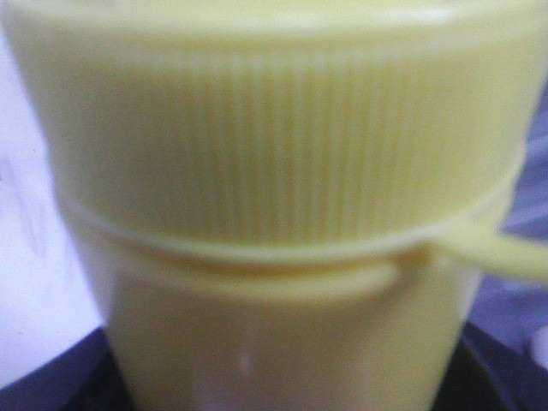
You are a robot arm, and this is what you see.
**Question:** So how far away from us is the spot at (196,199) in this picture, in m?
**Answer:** 0.066 metres.

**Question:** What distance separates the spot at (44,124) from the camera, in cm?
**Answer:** 8.6 centimetres.

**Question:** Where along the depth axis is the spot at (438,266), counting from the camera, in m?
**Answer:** 0.083 metres.

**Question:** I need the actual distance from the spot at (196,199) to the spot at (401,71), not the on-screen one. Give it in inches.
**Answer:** 1.6 inches.

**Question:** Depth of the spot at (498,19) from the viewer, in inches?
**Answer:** 4.8 inches.

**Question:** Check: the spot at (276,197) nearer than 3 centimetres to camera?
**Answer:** Nope.

